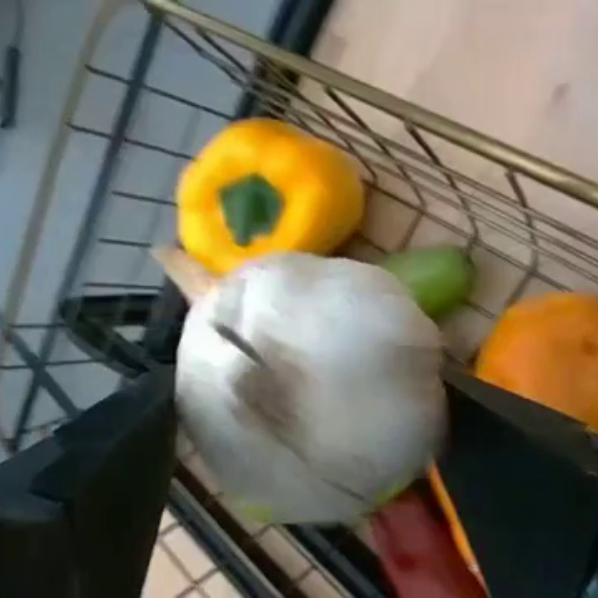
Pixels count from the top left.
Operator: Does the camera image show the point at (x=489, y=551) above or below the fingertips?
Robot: Below.
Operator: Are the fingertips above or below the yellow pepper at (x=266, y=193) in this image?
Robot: Below.
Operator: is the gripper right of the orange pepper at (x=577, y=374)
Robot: nope
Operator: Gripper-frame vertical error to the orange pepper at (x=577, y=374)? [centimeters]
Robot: 2.5 centimeters down.
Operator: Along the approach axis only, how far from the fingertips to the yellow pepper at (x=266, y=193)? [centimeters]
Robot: 12.9 centimeters forward.
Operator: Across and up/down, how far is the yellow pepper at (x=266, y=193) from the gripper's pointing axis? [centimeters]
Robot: 0.3 centimeters left, 2.3 centimeters up.
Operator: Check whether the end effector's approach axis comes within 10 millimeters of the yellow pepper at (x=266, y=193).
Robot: nope
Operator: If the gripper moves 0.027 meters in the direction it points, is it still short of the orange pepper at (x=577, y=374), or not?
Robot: yep
